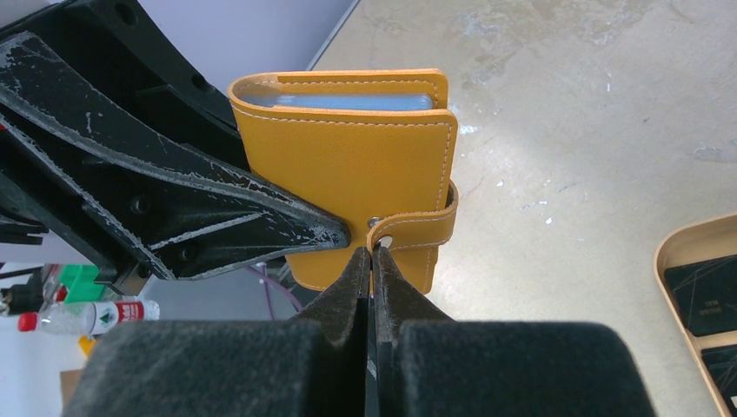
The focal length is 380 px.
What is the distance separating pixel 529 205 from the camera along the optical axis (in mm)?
431

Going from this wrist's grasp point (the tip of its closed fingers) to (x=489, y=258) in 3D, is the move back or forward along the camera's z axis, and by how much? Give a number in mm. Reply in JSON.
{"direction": "forward", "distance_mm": 298}

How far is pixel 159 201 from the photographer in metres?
0.148

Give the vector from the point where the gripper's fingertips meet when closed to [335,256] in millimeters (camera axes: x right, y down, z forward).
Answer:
(-16, 3, 17)

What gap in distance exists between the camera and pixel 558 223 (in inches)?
16.17

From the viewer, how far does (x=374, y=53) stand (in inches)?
23.71

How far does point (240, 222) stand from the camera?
14.7 centimetres

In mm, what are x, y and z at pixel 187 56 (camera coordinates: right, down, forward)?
(-307, -257, 610)

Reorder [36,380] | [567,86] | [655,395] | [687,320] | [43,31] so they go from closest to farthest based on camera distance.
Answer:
[43,31] < [687,320] < [655,395] < [567,86] < [36,380]

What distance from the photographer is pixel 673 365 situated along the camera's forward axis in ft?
1.110

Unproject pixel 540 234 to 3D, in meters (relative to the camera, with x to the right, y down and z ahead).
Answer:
(0.184, 0.022, 0.420)

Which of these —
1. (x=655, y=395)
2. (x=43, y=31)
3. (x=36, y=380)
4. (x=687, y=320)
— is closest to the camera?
(x=43, y=31)

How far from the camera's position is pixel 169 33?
57.2 centimetres

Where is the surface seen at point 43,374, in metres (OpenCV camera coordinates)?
(-2.032, 0.981, 2.285)

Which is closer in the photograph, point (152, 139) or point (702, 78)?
point (152, 139)

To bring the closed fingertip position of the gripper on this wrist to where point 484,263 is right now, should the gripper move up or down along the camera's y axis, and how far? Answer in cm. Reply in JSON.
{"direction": "down", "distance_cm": 4.3}

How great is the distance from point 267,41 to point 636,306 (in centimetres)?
66.7

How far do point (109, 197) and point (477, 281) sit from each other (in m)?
0.395

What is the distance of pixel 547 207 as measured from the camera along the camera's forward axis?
420 millimetres

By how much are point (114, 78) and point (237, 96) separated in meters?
0.052

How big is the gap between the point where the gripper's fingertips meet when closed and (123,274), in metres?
0.102

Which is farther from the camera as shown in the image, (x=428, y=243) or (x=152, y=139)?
(x=428, y=243)

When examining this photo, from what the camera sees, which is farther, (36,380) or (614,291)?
(36,380)

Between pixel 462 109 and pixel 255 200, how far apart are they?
41.5cm

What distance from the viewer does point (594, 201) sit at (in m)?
0.394

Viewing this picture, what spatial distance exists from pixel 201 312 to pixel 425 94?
75.9 cm

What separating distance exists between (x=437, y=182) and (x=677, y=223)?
0.343m
